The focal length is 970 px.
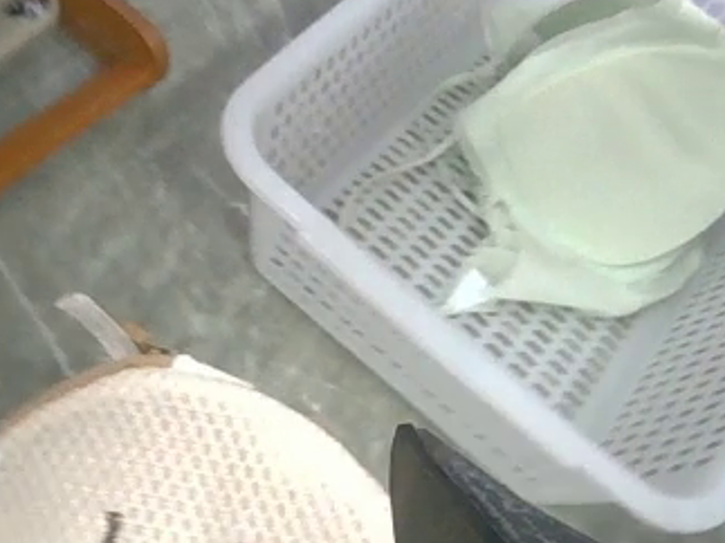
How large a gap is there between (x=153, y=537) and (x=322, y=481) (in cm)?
4.9

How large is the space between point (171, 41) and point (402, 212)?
165 millimetres

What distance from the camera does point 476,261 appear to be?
536 millimetres

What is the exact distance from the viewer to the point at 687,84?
0.535m

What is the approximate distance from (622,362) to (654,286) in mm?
52

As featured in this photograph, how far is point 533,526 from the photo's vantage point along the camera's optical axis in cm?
10.3

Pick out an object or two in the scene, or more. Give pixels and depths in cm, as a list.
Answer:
- pale green bra (627,153): 54.2 cm

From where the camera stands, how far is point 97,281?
45.7cm

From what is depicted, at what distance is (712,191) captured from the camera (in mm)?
549

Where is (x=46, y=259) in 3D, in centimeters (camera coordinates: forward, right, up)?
(45.2, -15.3, 0.6)

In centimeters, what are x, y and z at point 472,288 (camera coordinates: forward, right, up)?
(53.0, 5.6, -1.0)

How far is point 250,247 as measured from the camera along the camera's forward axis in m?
0.480

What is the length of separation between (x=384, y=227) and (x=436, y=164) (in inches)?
2.39

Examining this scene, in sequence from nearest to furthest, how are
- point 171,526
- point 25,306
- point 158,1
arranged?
point 171,526 < point 25,306 < point 158,1

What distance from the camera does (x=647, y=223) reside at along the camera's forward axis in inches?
21.78

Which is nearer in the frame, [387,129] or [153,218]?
[153,218]

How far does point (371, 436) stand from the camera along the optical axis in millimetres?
472

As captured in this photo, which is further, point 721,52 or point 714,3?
point 714,3
